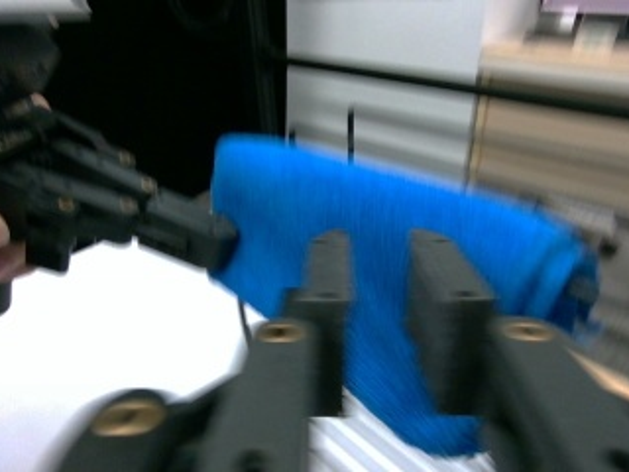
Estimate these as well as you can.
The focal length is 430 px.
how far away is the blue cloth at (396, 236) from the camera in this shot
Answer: Roughly 14.4 centimetres
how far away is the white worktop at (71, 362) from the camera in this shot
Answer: Roughly 46.1 centimetres
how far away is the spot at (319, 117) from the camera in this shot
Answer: Roughly 182.2 centimetres
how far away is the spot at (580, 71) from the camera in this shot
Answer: Roughly 106.6 centimetres
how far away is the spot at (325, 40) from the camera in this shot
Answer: Roughly 160.9 centimetres
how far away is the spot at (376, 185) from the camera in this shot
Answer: Roughly 15.0 centimetres
